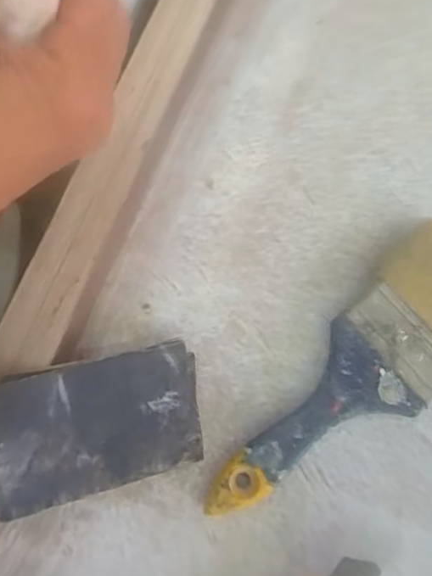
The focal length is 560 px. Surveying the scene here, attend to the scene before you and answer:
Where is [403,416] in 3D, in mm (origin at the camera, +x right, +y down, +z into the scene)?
(111, 75, 339)

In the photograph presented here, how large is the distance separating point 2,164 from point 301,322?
8.75 inches

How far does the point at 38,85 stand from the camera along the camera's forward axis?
0.580ft

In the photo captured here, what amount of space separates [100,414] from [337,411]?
135 mm

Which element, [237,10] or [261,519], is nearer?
[261,519]

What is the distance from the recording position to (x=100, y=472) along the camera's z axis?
0.309 m

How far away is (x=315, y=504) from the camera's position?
335 mm

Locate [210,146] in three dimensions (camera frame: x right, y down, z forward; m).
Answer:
(-0.004, -0.098, 0.381)

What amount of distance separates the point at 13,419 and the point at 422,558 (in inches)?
9.49

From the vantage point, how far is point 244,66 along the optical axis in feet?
1.299

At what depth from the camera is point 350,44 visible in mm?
403

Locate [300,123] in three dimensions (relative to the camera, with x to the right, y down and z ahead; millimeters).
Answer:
(59, -116, 388)

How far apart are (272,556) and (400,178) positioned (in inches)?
9.91

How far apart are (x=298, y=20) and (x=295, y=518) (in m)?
0.340

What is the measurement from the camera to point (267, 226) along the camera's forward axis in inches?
14.59

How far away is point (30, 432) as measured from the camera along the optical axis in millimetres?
297

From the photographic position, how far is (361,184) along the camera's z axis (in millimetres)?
381

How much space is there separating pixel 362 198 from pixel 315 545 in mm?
218

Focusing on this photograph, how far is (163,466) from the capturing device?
0.326 meters
